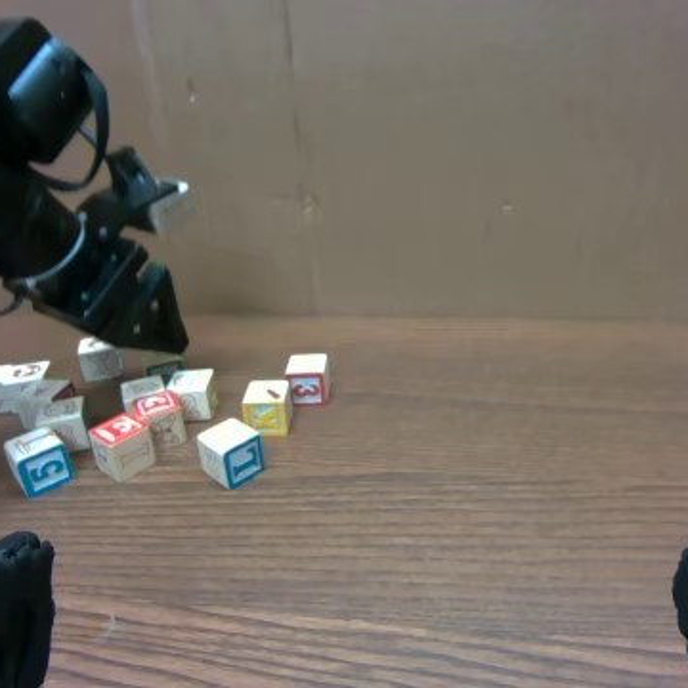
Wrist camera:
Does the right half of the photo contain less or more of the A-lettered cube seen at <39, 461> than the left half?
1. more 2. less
2
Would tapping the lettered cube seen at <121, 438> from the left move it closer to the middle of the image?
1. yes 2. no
1
